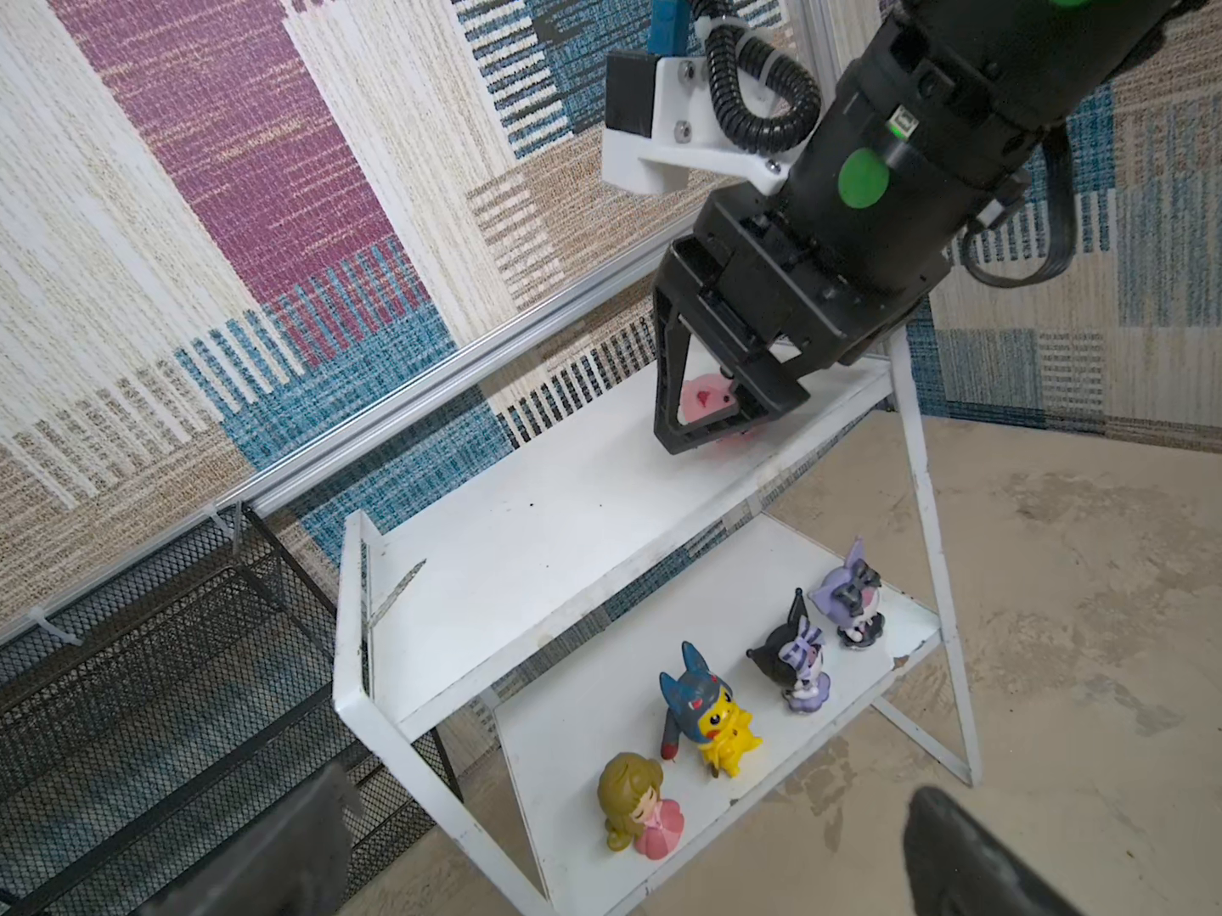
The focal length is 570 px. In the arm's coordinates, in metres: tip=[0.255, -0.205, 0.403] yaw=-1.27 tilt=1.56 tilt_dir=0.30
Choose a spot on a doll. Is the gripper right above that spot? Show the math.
Doll: at (644, 818)
Spot straight below the gripper: below the image
Error right in the image ≈ -0.073 m
Error up in the image ≈ 0.144 m
Image right, in the arm's axes = (cos(yaw), sin(yaw)) = (cos(-1.27), sin(-1.27)) = (0.296, -0.955)
Image up, in the arm's axes = (-sin(yaw), cos(yaw)) = (0.955, 0.296)
Move = error right × image right + error up × image up = -0.073 × (0.296, -0.955) + 0.144 × (0.955, 0.296) = (0.116, 0.112) m
New position = tip + move = (0.255, -0.205) + (0.116, 0.112) = (0.371, -0.093) m
Length of the move = √(0.116² + 0.112²) = 0.161 m
Lined up (within 0.02 m)? 0.161 ≥ 0.02, so no
